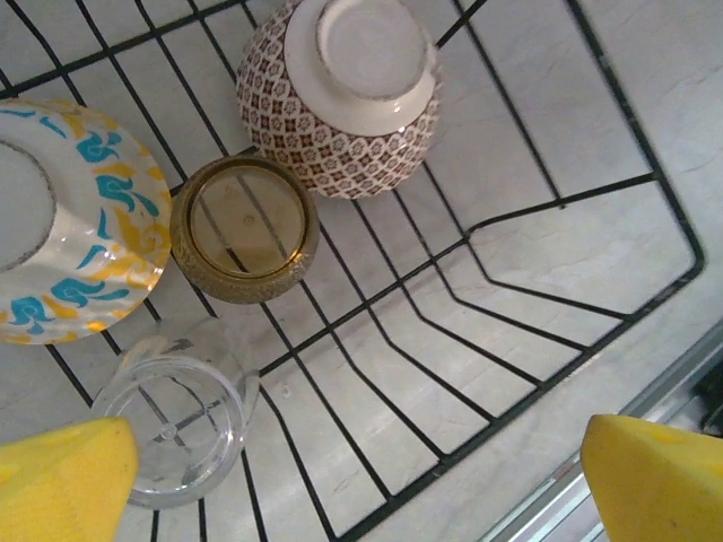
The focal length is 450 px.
**Question:** Splitting the image down the middle and listing items per half, on which half's list, left or right, does the amber cup at (243, 229) appear?
(A) left
(B) right
**Answer:** (A)

**Question:** Suppose a sheet of paper hides the photo's right half. Would most of the upturned blue-and-yellow bowl at (69, 220) be hidden?
(A) yes
(B) no
**Answer:** (B)

